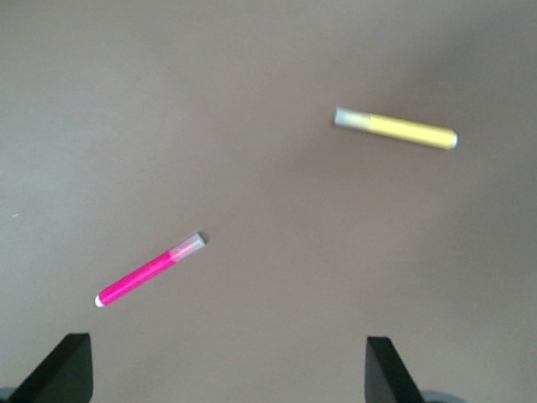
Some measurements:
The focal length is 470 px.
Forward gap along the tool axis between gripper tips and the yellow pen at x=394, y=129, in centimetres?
About 33.6 centimetres
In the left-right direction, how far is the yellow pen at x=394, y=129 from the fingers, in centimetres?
15.1 centimetres to the right
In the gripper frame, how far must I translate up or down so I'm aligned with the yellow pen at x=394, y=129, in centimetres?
7.3 centimetres up
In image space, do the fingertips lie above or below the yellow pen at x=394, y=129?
Below
